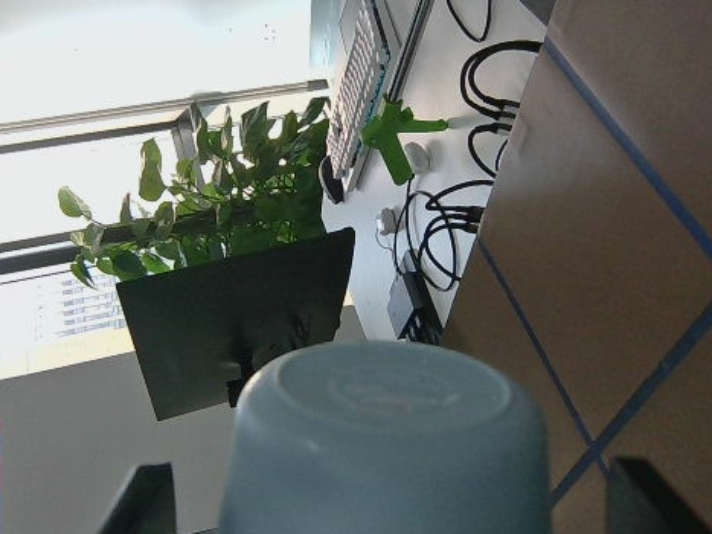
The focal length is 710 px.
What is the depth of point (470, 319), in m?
0.787
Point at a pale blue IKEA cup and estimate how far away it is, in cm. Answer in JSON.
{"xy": [389, 460], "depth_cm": 11.2}
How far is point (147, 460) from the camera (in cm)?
235.7
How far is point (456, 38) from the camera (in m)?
0.868
